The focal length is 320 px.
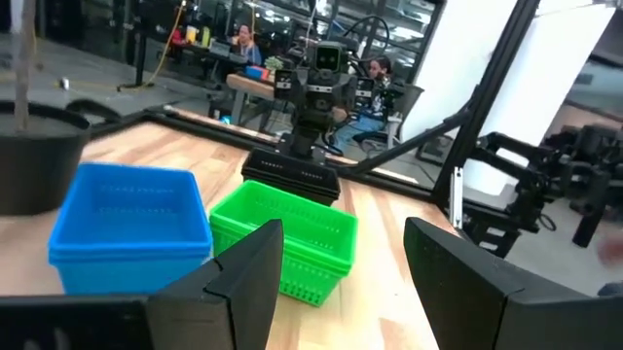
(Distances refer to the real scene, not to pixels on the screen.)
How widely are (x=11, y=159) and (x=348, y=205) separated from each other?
486 millimetres

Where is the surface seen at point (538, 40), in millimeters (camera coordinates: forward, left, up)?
(3623, -2603, 1602)

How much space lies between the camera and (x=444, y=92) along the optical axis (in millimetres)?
4081

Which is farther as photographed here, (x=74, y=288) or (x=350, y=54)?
(x=350, y=54)

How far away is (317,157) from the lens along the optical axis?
0.74 metres

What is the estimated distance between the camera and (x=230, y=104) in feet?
9.06

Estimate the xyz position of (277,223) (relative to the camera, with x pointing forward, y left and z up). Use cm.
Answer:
(10.2, 1.2, -1.5)

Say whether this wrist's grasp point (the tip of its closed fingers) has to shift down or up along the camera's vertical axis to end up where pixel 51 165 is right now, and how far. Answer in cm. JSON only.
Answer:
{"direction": "up", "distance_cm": 3.2}

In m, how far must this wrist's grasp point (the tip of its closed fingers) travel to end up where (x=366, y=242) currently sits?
0.41

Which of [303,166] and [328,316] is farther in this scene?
[303,166]

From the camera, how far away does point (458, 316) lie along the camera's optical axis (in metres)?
0.07

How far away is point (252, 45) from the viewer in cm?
423.0

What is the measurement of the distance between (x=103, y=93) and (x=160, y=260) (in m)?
3.85

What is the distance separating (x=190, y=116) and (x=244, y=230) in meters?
0.60

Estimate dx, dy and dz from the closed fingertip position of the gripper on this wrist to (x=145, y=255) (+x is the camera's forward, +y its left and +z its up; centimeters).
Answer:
(13.6, 14.3, -4.2)

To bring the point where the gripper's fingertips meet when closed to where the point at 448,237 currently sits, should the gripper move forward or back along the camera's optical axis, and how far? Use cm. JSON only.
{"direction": "back", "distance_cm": 2.2}

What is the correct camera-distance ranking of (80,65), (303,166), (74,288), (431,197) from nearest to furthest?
(74,288)
(303,166)
(431,197)
(80,65)

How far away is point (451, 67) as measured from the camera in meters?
3.96

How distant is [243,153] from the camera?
2.375ft

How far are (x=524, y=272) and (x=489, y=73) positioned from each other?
2.469ft

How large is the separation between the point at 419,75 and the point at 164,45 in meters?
3.24

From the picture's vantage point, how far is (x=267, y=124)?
3.23m

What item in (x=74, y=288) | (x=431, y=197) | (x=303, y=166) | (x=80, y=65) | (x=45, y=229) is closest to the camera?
(x=74, y=288)

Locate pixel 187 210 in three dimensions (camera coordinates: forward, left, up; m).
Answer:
(0.347, 0.140, -0.036)

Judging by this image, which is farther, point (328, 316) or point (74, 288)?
point (328, 316)

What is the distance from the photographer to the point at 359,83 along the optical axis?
57.9 cm

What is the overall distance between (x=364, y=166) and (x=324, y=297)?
0.49m
